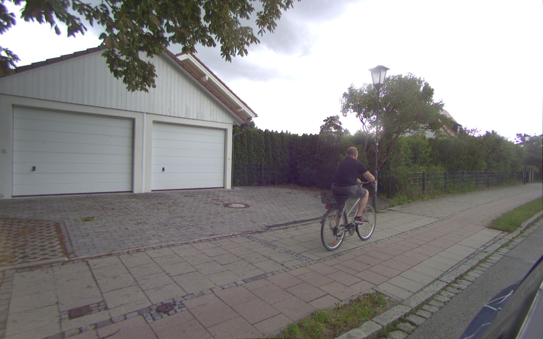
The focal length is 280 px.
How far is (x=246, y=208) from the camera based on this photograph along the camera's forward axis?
24.7 feet

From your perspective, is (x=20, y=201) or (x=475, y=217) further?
(x=475, y=217)

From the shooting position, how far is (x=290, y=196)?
33.6ft

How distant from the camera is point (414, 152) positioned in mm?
14240

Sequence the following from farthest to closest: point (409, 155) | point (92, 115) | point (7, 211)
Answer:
1. point (409, 155)
2. point (92, 115)
3. point (7, 211)

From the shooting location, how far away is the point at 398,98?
32.8ft

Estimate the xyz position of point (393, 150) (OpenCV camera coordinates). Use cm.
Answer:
(606, -72, 1355)

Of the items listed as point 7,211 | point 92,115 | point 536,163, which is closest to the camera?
point 7,211

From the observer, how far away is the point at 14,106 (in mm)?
7113

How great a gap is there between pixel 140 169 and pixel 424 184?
11.4 m

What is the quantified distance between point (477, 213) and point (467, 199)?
3.50 m

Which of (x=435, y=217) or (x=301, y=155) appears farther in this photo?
(x=301, y=155)

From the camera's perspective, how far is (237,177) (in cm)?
1286

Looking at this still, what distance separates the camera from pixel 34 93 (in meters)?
7.20

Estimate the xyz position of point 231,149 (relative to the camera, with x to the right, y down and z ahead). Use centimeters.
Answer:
(-164, -72, 1265)

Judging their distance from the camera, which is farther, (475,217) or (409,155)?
(409,155)

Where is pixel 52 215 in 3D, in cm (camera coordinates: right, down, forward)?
(-431, 95, 562)

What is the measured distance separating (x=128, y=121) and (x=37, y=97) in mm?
2239

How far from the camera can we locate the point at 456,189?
13.6 meters

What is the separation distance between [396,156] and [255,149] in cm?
639

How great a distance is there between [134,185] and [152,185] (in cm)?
63

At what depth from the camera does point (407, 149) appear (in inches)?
537

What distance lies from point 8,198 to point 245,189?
6.87m
